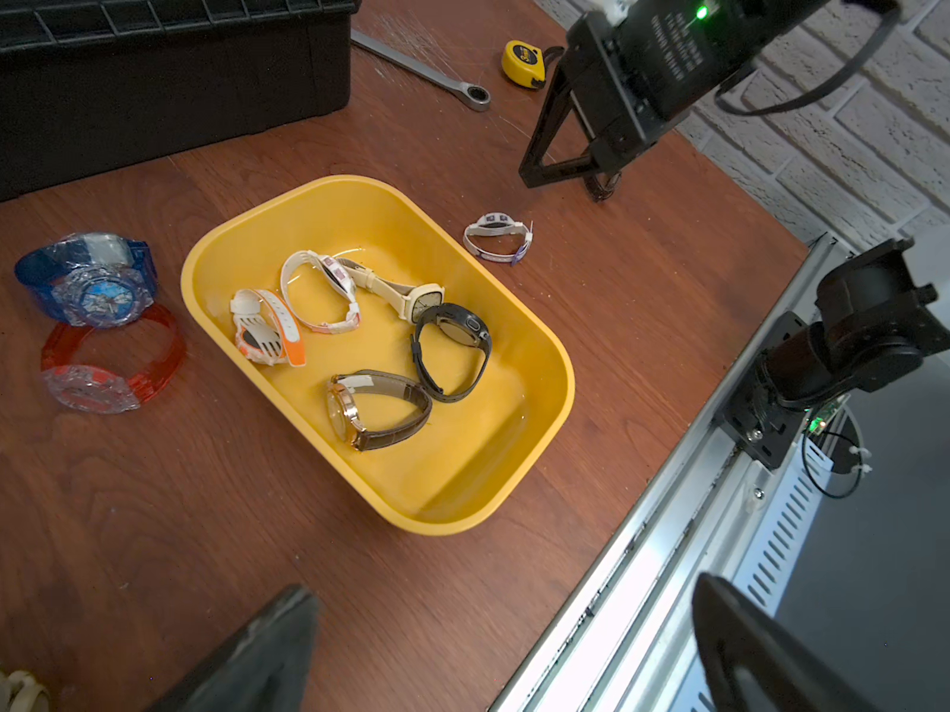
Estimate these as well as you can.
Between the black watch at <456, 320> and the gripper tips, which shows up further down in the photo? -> the gripper tips
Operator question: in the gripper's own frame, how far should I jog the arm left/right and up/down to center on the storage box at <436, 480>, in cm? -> left 5.4 and down 11.4
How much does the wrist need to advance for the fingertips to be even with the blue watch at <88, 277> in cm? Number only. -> 16.7
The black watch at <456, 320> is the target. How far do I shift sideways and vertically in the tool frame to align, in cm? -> left 4.2 and down 2.4
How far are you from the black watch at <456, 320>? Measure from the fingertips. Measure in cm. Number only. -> 22.8
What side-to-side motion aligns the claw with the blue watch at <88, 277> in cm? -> left 24.9
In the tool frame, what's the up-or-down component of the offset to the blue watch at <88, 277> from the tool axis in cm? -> up 2.3
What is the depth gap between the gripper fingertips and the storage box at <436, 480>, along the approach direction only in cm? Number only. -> 15.8
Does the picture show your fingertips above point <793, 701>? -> yes
